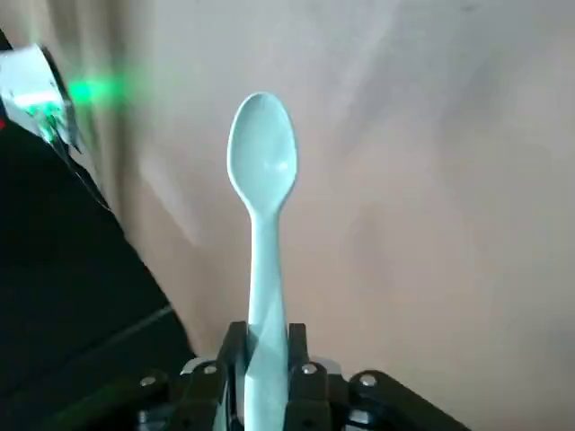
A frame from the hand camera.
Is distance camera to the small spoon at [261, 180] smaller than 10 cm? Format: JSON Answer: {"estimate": false}
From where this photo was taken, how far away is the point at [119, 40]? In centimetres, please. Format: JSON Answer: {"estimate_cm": 44.7}
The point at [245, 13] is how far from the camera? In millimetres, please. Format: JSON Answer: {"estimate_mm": 259}
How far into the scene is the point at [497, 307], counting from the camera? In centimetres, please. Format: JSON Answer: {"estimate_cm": 19.5}
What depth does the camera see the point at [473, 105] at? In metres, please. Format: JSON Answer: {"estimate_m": 0.167}
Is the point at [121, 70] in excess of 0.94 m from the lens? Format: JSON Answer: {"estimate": false}
